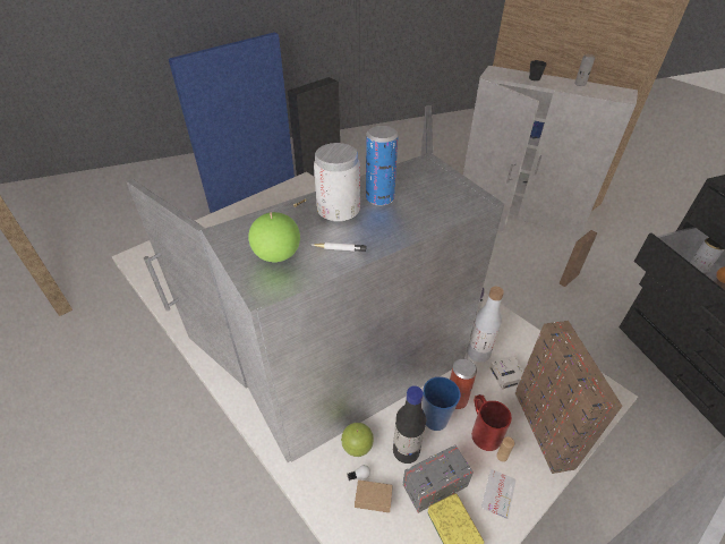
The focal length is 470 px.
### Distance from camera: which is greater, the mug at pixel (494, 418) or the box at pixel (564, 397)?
the mug

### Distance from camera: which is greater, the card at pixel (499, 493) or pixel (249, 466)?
pixel (249, 466)

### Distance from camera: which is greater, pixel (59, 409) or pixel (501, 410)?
pixel (59, 409)

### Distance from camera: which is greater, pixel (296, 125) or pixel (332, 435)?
pixel (296, 125)

